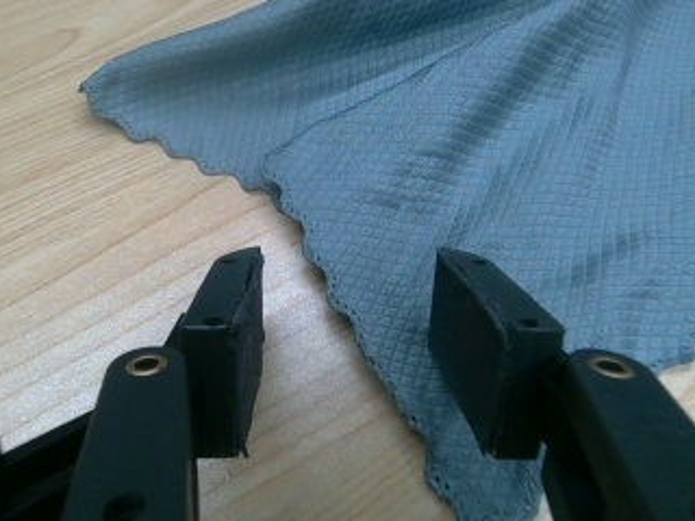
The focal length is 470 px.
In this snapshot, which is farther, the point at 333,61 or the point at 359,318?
the point at 333,61

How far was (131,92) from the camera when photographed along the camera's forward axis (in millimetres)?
138

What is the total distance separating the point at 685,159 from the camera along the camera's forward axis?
136 mm

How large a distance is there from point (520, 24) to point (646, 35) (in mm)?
59

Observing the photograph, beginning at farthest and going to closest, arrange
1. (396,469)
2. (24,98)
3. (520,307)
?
1. (24,98)
2. (396,469)
3. (520,307)

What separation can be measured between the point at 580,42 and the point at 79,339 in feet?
0.569

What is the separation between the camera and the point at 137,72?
0.133 m

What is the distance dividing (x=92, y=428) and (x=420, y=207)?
0.084 m

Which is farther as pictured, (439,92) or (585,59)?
(585,59)

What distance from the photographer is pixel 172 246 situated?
0.119 meters

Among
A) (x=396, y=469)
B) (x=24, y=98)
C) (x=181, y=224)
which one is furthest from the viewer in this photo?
(x=24, y=98)

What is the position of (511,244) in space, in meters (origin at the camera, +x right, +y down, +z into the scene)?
(0.037, -0.004, 0.113)

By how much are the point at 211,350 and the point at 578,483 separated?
53 mm

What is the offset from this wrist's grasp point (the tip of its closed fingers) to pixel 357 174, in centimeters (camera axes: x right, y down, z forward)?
(0.3, -2.8, 0.5)

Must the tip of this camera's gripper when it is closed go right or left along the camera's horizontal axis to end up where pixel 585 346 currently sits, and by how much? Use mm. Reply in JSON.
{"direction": "right", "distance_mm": 49}

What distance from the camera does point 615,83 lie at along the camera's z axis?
0.513 feet

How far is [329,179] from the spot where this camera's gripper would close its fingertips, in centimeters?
2.8

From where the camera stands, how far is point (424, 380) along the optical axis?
9.0 centimetres

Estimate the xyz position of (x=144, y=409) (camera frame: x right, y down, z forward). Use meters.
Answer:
(-0.025, 0.019, 0.056)

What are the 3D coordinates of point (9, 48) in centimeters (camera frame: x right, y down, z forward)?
(-12.3, -7.7, 15.8)

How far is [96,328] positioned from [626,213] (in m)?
0.130

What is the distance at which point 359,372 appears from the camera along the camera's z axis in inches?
4.06

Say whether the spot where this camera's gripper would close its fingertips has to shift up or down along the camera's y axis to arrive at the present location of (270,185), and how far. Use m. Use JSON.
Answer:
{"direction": "up", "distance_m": 0.026}

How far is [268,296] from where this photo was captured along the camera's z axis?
0.372 ft

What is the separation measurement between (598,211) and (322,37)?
0.299 ft

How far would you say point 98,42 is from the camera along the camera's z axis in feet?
0.534

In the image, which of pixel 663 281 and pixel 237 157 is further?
pixel 237 157
